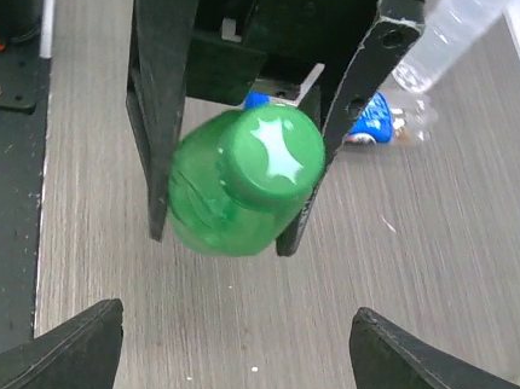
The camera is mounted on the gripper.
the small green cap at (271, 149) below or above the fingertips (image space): above
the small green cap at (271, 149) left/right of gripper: right
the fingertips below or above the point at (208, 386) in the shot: above
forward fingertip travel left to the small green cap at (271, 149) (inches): 1.2
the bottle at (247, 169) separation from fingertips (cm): 4.5
